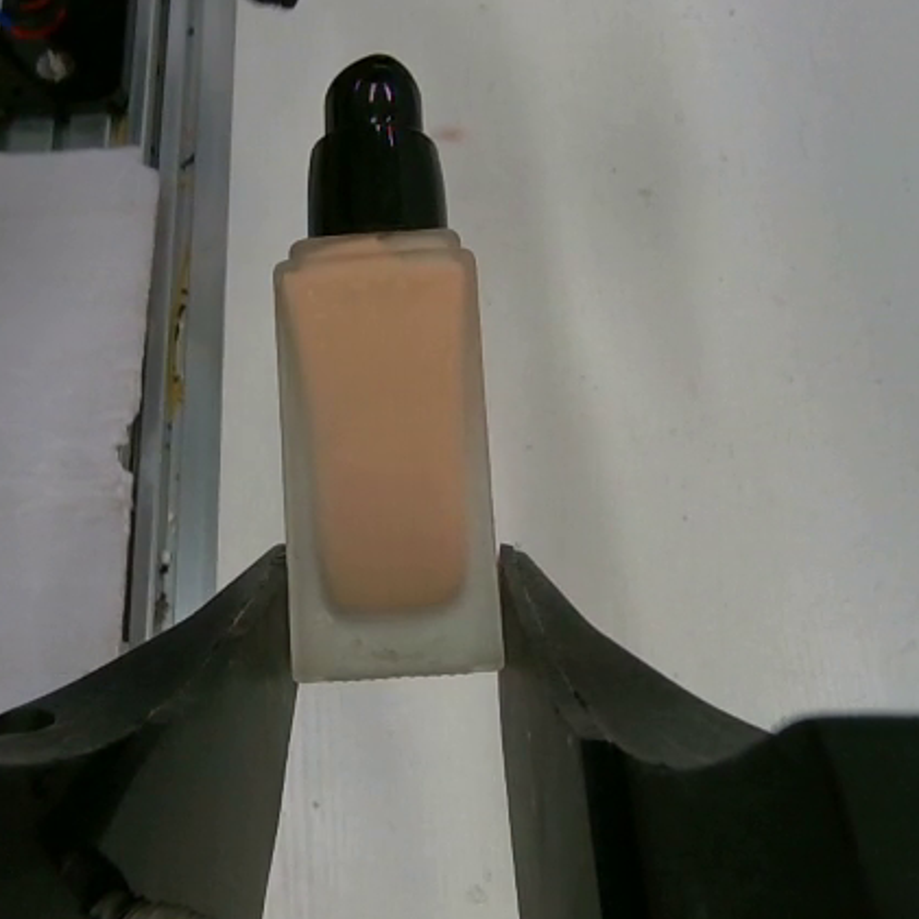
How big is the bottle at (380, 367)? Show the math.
Physical size ≈ 10.1 cm
Edges: (364, 60), (398, 675)
Size in the image = sqrt((398 - 364)^2 + (675 - 60)^2) = 616 px
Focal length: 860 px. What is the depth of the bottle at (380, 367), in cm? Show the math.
Distance = focal length * physical size / size in the image = 860 * 10.1 / 616 = 14.1 cm
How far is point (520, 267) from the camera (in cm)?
40.1
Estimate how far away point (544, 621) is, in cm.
10.8
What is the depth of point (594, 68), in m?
0.439
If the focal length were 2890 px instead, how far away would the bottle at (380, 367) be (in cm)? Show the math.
Distance = focal length * physical size / size in the image = 2890 * 10.1 / 616 = 47.4 cm
